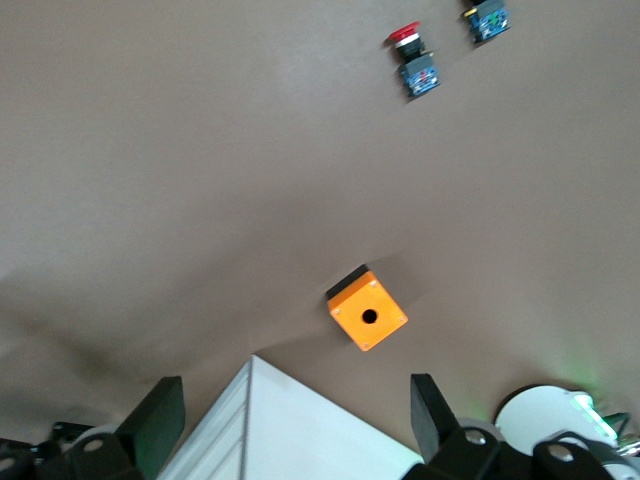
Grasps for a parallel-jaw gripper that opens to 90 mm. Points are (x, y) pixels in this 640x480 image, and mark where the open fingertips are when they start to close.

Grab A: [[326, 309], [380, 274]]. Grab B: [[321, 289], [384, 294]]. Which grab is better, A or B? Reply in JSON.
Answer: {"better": "A", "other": "finger_hits_object"}

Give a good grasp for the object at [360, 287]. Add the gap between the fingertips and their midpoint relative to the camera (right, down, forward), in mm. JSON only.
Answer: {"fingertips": [[338, 325], [391, 286]], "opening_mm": 90, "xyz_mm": [58, 88, 527]}

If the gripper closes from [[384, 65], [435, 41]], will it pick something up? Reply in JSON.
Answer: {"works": true}

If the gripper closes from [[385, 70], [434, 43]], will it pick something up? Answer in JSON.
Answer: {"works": true}

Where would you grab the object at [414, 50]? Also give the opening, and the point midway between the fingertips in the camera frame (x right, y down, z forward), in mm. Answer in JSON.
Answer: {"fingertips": [[396, 26], [423, 97]], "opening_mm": 89, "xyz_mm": [108, -218, 471]}

